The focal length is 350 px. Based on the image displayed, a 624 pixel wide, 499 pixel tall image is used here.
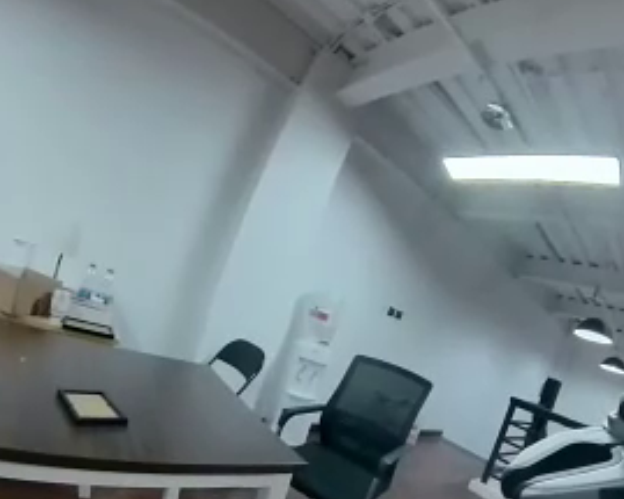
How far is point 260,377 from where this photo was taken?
7.616 ft

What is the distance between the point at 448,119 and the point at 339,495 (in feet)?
8.370

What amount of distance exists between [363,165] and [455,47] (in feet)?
4.242

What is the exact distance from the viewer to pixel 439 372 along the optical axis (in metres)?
3.473

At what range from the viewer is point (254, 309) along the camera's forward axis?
2.212 m

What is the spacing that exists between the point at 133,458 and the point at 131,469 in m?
0.018

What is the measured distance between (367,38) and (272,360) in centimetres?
218.2

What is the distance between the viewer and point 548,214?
2567 millimetres

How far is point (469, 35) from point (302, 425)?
254.8 centimetres

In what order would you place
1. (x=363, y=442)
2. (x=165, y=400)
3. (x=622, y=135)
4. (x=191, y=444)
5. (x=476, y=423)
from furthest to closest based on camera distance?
(x=476, y=423)
(x=622, y=135)
(x=363, y=442)
(x=165, y=400)
(x=191, y=444)

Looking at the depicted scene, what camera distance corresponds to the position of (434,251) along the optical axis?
3.294 metres

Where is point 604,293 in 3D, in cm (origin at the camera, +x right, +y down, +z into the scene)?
(337.5, 33.6, 318.1)

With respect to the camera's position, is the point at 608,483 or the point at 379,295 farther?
the point at 379,295

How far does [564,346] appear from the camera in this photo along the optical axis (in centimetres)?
367.8

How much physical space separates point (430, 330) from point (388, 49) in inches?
98.73

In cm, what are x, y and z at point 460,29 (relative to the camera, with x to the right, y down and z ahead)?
(60.3, -106.3, 149.2)

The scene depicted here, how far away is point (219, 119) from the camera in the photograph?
2.201 metres

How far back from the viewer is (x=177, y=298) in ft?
6.956

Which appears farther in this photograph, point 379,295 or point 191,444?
point 379,295

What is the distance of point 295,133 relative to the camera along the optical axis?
2282 millimetres

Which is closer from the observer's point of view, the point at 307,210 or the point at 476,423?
the point at 307,210

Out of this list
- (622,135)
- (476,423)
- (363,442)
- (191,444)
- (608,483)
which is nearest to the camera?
(608,483)

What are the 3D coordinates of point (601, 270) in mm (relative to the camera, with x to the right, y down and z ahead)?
(3375, 56, 3270)
